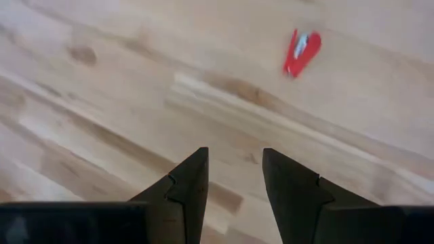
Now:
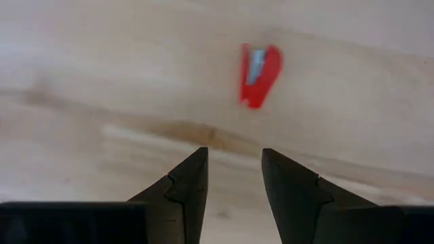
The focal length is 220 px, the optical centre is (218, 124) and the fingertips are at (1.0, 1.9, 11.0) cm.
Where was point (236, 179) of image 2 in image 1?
[268, 132]
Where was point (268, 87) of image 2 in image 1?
[307, 62]
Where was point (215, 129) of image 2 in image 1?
[260, 89]
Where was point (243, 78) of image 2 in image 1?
[289, 53]
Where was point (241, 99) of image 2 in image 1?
[284, 69]
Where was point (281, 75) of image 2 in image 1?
[317, 55]
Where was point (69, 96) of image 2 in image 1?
[158, 48]
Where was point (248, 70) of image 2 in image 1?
[295, 48]
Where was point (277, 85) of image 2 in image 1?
[313, 62]
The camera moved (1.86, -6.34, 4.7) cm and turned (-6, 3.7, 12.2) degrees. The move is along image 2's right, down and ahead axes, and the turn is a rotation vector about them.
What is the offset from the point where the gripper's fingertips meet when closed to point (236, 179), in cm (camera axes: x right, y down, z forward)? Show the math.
Same point in image 1: (268, 132)
Lens distortion: small
With the camera's turn undone = (268, 132) rotated by (6, -3.7, -12.2) degrees = (252, 100)
Disparity in y = 100 − 179 = -79 px
Pixels from centre = 100 − 124 = -24 px
Depth = (focal length × move down − pixels from centre × move ahead) / disparity = (220 × (-6.34) − (-24) × 4.7) / (-79) = (-1394.8 − (-112.8)) / (-79) = -1282 / (-79) = 16.2 cm
Right of the camera = (x − centre x) × depth / focal length = (236 − 218) × 16.2 / 220 = 1.3 cm
Down from the camera = (y − centre y) × depth / focal length = (179 − 124) × 16.2 / 220 = 4.0 cm
From the fingertips = (right, down, depth) − fingertips = (1.3, 4.0, 16.2) − (1.0, 1.9, 11.0) = (0.3, 2.1, 5.2) cm
Between the fingers? no
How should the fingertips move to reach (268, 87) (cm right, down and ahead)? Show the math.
Same point in image 1: (307, 62)
Lens distortion: small
With the camera's turn undone = (307, 62) rotated by (6, -3.7, -12.2) degrees = (276, 22)
Disparity in y = 22 − 87 = -65 px
Pixels from centre = 22 − 124 = -102 px
Depth = (focal length × move down − pixels from centre × move ahead) / disparity = (220 × (-6.34) − (-102) × 4.7) / (-65) = (-1394.8 − (-479.4)) / (-65) = -915.4 / (-65) = 14.1 cm
Right of the camera = (x − centre x) × depth / focal length = (268 − 218) × 14.1 / 220 = 3.2 cm
Down from the camera = (y − centre y) × depth / focal length = (87 − 124) × 14.1 / 220 = -2.4 cm
From the fingertips = (right, down, depth) − fingertips = (3.2, -2.4, 14.1) − (1.0, 1.9, 11.0) = (2.2, -4.3, 3.1) cm
Between the fingers? no
